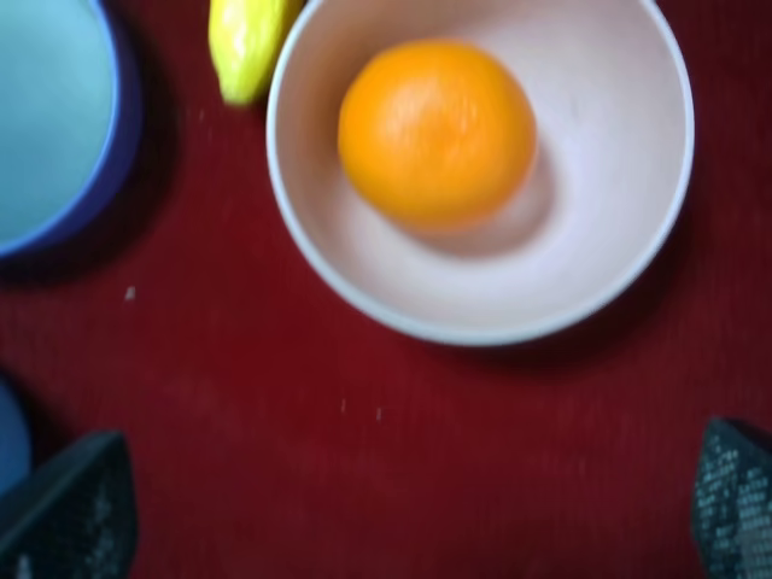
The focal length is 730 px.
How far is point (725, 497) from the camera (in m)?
0.10
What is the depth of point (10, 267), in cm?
34.0
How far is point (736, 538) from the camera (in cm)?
10.1
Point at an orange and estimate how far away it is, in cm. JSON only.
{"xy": [438, 123], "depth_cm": 26.0}
